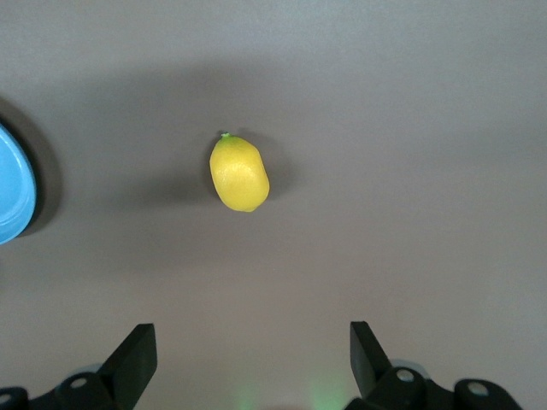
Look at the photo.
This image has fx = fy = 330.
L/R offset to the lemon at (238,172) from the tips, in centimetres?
Left 2.7 cm

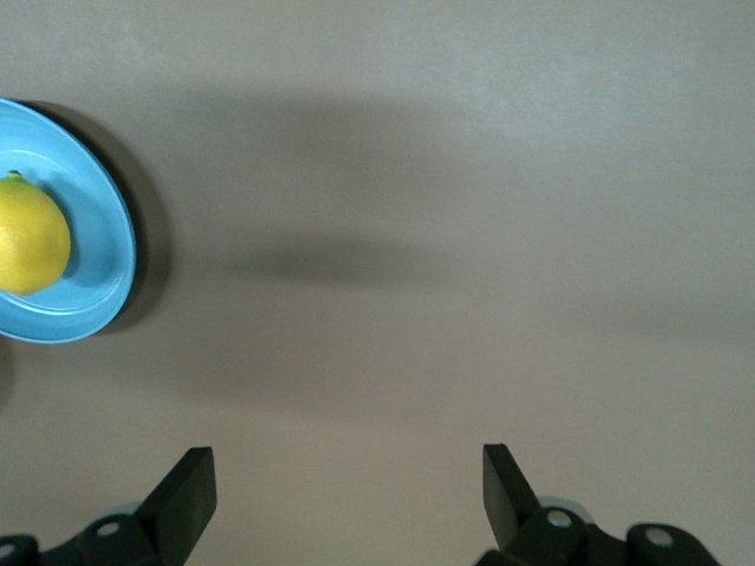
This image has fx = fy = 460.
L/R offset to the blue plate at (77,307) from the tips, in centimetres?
Left 24.8 cm

